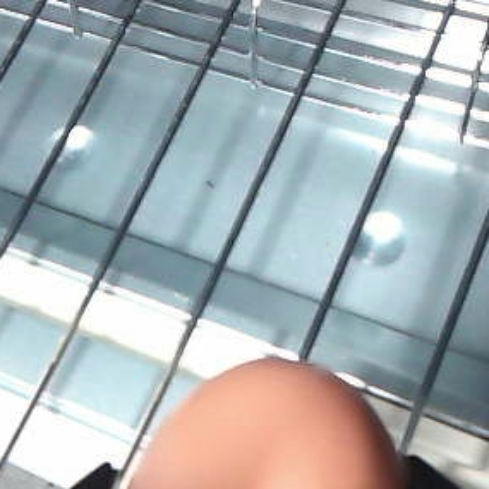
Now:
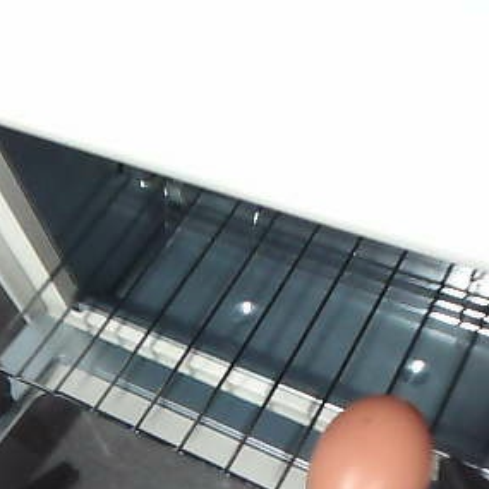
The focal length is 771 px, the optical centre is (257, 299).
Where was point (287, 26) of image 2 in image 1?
out of view
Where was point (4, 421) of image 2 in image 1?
out of view
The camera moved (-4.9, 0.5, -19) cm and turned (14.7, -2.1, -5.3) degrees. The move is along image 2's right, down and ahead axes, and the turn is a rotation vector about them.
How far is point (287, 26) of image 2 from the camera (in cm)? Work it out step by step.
In image 1: out of view, so can't triangulate
Depth by eye ≈ 28.3 cm
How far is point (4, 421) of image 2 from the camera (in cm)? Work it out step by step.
In image 1: out of view, so can't triangulate
Depth by eye ≈ 44.0 cm
